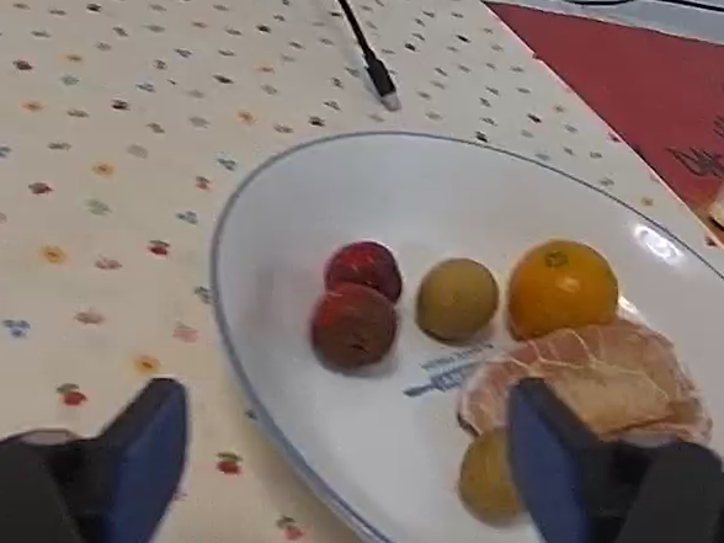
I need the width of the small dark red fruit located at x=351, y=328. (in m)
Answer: 0.027m
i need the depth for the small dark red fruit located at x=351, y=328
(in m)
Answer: 0.268m
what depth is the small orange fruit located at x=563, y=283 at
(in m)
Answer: 0.296m
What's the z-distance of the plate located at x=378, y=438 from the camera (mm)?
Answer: 255mm
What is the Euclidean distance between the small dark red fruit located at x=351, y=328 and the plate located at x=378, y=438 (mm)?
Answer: 34mm
